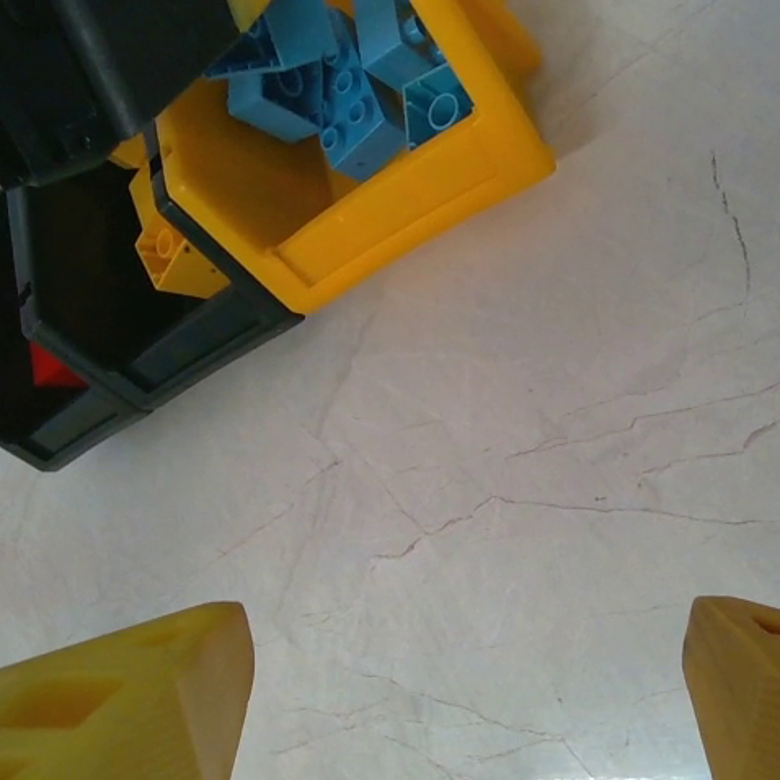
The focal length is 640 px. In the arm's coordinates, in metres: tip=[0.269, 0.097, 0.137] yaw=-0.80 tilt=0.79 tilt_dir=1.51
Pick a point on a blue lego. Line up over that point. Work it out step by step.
Blue lego: at (439, 101)
Where the gripper would land: (697, 537)
Offset right in the picture: about -0.075 m
Offset up in the picture: about 0.152 m
Picture right, in the arm's axes = (cos(yaw), sin(yaw)) = (cos(-0.80), sin(-0.80)) = (0.697, -0.717)
Picture up, in the arm's axes = (-sin(yaw), cos(yaw)) = (0.717, 0.697)
Move = offset right * picture right + offset up * picture up = -0.075 * (0.697, -0.717) + 0.152 * (0.717, 0.697) = (0.057, 0.160) m
Target = tip + move = (0.269, 0.097) + (0.057, 0.160) = (0.326, 0.257) m
Distance to move = sqrt(0.057^2 + 0.160^2) = 0.170 m
Lined up to begin with (within 0.02 m)? 0.170 >= 0.02, so no
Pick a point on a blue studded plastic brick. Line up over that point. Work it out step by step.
Blue studded plastic brick: at (363, 134)
Where the gripper would land: (697, 537)
Offset right in the picture: about -0.113 m
Offset up in the picture: about 0.152 m
Picture right, in the arm's axes = (cos(yaw), sin(yaw)) = (cos(-0.80), sin(-0.80)) = (0.697, -0.717)
Picture up, in the arm's axes = (-sin(yaw), cos(yaw)) = (0.717, 0.697)
Move = offset right * picture right + offset up * picture up = -0.113 * (0.697, -0.717) + 0.152 * (0.717, 0.697) = (0.030, 0.187) m
Target = tip + move = (0.269, 0.097) + (0.030, 0.187) = (0.299, 0.284) m
Distance to move = sqrt(0.030^2 + 0.187^2) = 0.189 m
Lined up to begin with (within 0.02 m)? 0.189 >= 0.02, so no
